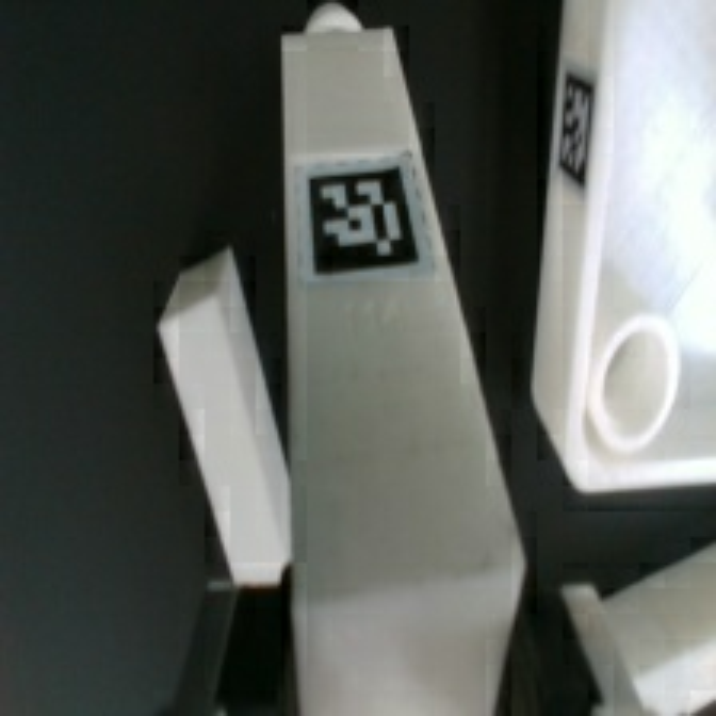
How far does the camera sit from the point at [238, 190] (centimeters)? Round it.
around 19 cm

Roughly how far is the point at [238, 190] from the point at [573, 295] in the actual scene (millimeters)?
around 124 mm

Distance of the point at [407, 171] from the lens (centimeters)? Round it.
around 11 cm

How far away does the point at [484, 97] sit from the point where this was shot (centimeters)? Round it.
around 19 cm

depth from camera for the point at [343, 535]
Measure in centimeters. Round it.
around 7 cm

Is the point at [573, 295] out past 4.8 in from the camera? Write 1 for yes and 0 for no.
1

